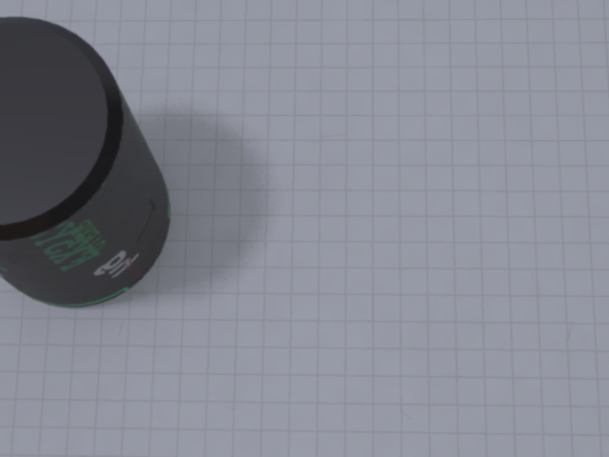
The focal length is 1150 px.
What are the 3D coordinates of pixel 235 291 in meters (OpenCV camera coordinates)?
(-0.027, 0.025, 0.449)

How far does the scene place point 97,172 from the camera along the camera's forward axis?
1.144 feet

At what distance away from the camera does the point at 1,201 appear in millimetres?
346

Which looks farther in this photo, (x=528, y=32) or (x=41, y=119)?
(x=528, y=32)

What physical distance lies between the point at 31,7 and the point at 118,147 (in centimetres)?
15.8

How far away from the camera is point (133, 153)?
0.373 m

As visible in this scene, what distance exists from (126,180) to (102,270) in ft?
0.165

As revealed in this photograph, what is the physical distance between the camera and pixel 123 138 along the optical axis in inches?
14.02

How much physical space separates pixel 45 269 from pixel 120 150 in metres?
0.056

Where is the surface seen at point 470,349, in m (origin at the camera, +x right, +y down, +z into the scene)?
(0.063, 0.046, 0.440)

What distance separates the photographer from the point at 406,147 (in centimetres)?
46.2

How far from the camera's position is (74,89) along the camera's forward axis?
0.354m

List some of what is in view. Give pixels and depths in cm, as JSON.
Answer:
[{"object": "can", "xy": [30, 160], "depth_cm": 34.9}]

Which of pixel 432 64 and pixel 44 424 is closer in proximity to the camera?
pixel 44 424

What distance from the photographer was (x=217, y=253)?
1.486ft

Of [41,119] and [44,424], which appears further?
[44,424]

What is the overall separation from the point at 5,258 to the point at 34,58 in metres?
0.064

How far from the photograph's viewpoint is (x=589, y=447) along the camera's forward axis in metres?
0.429
